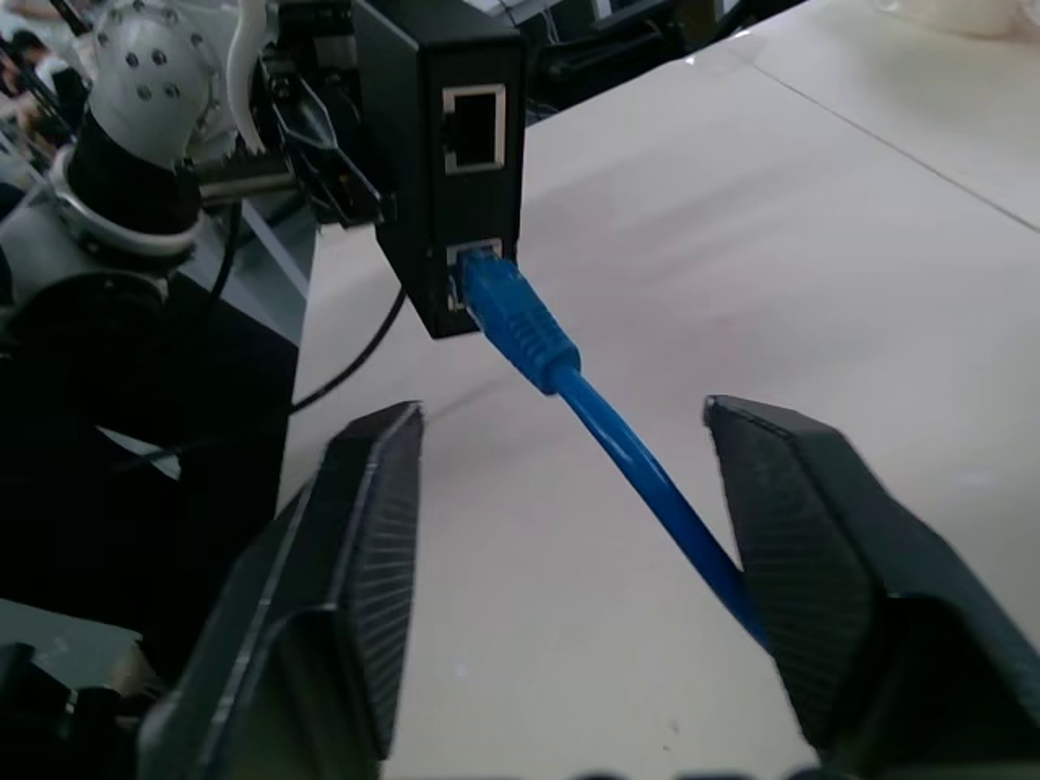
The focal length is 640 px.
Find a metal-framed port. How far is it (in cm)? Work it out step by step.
Pixel: (475, 109)
Opposite edges: (474, 87), (476, 172)
Apparent size = √((476 − 474)² + (172 − 87)²) = 85 px
True size ≈ 1.6 cm
Distance = focal length × true size / apparent size = 640 × 1.6 / 85 = 12.0 cm
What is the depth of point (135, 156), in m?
0.254
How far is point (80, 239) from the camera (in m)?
0.273
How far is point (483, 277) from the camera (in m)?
0.130
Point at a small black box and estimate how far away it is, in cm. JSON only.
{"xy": [442, 72], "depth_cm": 11.3}
